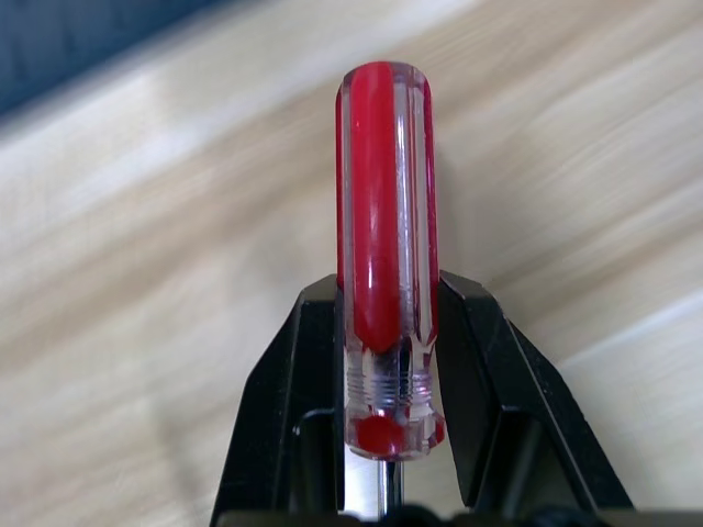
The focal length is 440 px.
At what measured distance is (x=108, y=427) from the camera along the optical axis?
143mm

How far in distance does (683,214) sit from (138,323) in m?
0.178

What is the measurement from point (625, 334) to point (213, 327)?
126 millimetres

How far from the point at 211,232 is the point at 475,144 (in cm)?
9.3

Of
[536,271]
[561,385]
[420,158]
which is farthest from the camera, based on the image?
[536,271]

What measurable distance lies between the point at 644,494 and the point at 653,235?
7.3cm

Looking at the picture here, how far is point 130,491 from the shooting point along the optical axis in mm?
137

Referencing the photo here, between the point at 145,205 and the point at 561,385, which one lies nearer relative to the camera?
the point at 561,385

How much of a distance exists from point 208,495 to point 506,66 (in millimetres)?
169

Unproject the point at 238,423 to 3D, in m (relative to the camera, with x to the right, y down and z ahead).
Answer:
(-0.016, 0.023, 0.063)

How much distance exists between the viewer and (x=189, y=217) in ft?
0.502

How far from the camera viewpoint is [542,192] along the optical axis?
0.136 meters

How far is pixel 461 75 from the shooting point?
0.146m

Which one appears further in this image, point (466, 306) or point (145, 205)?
point (145, 205)

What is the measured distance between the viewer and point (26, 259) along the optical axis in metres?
0.162

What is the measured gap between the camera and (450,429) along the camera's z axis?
0.280ft

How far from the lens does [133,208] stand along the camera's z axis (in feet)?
0.520

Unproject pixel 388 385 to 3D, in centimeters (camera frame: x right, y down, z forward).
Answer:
(0.8, 2.5, 8.9)

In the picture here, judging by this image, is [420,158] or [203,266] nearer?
[420,158]

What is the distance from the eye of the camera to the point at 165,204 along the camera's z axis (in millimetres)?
156

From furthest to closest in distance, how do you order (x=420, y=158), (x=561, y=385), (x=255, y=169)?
(x=255, y=169)
(x=420, y=158)
(x=561, y=385)

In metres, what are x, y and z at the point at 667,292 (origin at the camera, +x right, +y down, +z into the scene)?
(0.092, 0.008, 0.125)

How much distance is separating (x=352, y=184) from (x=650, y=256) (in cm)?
9.6
